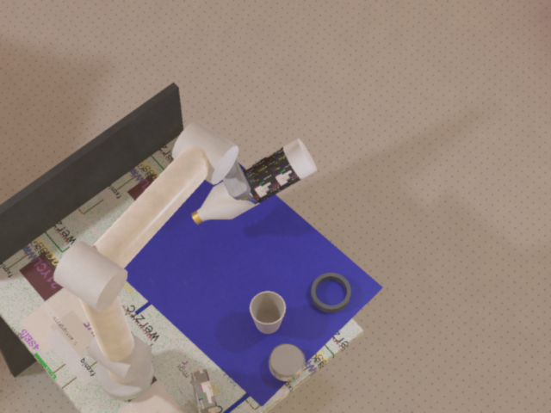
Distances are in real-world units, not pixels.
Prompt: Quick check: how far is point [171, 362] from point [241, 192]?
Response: The Euclidean distance from point [171, 362] to point [241, 192] measures 1.5 feet.

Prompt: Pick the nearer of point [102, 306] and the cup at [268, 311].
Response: Point [102, 306] and the cup at [268, 311] differ in depth, and the closer of them is point [102, 306].

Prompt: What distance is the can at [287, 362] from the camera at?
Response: The depth of the can at [287, 362] is 11.4 feet.

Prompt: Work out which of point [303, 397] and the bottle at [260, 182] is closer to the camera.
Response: Out of point [303, 397] and the bottle at [260, 182], closest to the camera is the bottle at [260, 182].

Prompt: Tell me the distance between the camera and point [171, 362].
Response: Relative to the camera, point [171, 362] sits at a depth of 11.6 feet.

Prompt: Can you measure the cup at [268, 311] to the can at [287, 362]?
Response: Between the cup at [268, 311] and the can at [287, 362], the distance is 0.5 feet.

